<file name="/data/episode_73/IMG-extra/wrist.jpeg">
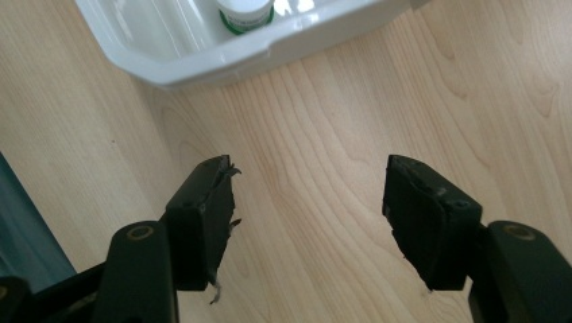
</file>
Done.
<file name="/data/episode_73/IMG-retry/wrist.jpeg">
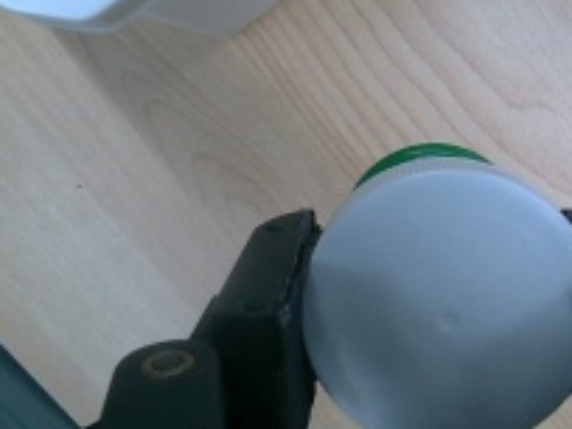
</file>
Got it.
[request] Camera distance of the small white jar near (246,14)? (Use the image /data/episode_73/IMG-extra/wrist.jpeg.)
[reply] Looks like 16.2 cm.
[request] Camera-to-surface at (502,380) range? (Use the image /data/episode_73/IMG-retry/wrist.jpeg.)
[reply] I'd estimate 7.7 cm.
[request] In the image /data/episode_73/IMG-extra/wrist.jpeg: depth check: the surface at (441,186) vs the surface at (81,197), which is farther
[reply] It's the surface at (81,197).
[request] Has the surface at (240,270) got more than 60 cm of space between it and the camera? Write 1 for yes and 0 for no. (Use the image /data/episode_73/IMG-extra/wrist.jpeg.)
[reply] 0
